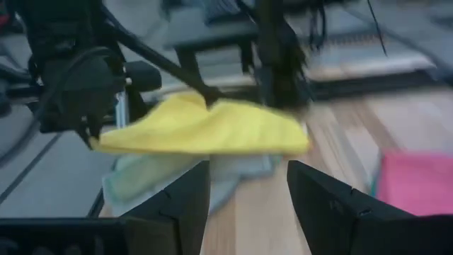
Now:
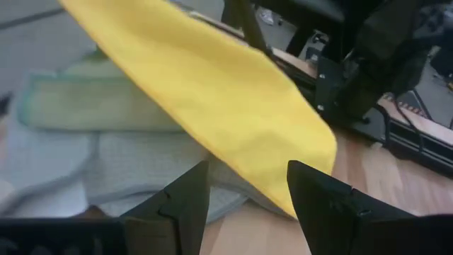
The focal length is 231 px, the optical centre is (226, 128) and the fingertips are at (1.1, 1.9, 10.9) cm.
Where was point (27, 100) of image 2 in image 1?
[112, 190]
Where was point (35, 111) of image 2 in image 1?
[119, 192]
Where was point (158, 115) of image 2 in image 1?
[176, 158]
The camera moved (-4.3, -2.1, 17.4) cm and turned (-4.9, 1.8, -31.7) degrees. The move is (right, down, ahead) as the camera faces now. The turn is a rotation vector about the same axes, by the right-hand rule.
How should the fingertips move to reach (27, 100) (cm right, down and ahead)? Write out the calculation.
Match in image 1: (112, 190)
Lens distortion: small
With the camera's turn undone = (112, 190) rotated by (4.9, -1.8, 31.7) degrees = (93, 100)
Parallax in x = 93 - 27 = 66 px
Pixels from centre = 93 - 226 = -133 px
Depth = (focal length · move right - pixels from centre · move ahead) / parallax = (231 · (-4.3) - (-133) · 17.4) / 66 = (-993.3 - (-2314.2)) / 66 = 1320.9 / 66 = 20.0 cm
Right of the camera ≈ -17.5 cm
Down from the camera ≈ -2.4 cm
Offset = (right, down, depth) - fingertips = (-17.5, -2.4, 20.0) - (1.1, 1.9, 10.9) = (-18.6, -4.3, 9.1) cm
Is that point where the fingertips would close? no
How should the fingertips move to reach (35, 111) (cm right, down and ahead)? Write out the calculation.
Match in image 1: (119, 192)
Lens distortion: small
With the camera's turn undone = (119, 192) rotated by (4.9, -1.8, 31.7) degrees = (99, 105)
Parallax in x = 99 - 35 = 64 px
Pixels from centre = 99 - 226 = -127 px
Depth = (focal length · move right - pixels from centre · move ahead) / parallax = (231 · (-4.3) - (-127) · 17.4) / 64 = (-993.3 - (-2209.8)) / 64 = 1216.5 / 64 = 19.0 cm
Right of the camera ≈ -15.9 cm
Down from the camera ≈ -1.4 cm
Offset = (right, down, depth) - fingertips = (-15.9, -1.4, 19.0) - (1.1, 1.9, 10.9) = (-17.0, -3.3, 8.1) cm
Is that point where the fingertips would close? no
